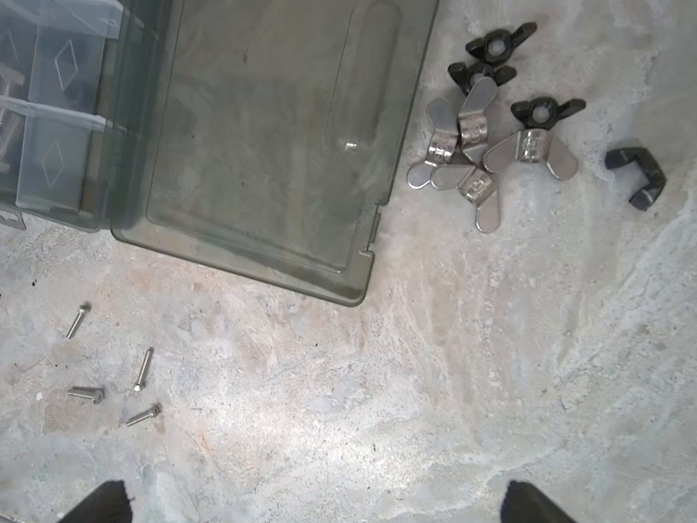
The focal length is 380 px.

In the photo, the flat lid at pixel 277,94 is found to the left of the gripper.
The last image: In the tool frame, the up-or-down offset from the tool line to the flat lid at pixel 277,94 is 2.9 inches up.
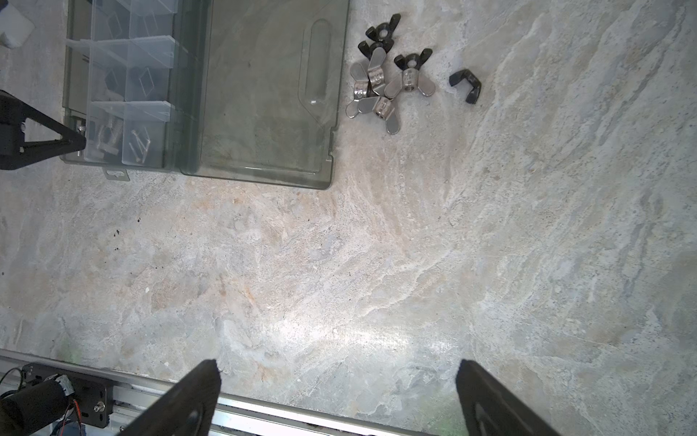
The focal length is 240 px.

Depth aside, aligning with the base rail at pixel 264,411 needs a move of 3.8 inches left and 10.7 inches down.
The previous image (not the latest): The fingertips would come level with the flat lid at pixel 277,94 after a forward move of 10.4 inches.
